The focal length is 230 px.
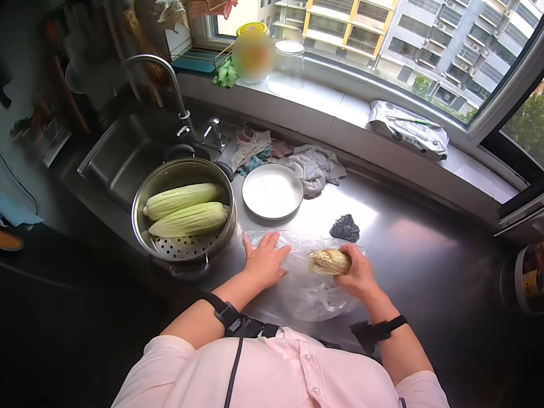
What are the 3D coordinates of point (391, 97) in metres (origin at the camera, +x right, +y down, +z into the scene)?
(0.350, -0.318, 0.577)

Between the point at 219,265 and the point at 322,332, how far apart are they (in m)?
0.354

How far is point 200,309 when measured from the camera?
13.37 inches

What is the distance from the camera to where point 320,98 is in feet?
2.104

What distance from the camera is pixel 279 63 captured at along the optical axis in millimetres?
623

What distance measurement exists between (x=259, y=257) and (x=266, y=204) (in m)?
0.193

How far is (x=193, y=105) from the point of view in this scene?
0.785 m

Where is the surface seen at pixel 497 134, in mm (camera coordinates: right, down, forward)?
(763, -237, 490)

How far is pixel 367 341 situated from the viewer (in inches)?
15.28

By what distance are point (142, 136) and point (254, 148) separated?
0.628 meters

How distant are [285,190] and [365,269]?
1.101 ft

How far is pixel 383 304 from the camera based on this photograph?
1.257 ft

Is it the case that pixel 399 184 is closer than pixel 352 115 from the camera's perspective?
No

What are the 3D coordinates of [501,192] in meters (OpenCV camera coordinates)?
(0.782, -0.031, 0.507)

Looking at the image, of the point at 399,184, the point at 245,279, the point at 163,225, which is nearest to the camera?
the point at 245,279

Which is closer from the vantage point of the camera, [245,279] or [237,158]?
[245,279]

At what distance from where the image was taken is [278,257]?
0.514 m

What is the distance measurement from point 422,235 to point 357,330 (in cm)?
48.0

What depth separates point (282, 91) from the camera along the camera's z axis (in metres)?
0.649

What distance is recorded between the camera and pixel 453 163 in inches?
21.59

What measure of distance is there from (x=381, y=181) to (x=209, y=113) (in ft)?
2.158

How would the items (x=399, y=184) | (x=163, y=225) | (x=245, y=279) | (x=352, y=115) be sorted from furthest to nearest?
(x=399, y=184), (x=352, y=115), (x=163, y=225), (x=245, y=279)

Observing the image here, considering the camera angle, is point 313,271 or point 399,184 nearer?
point 313,271
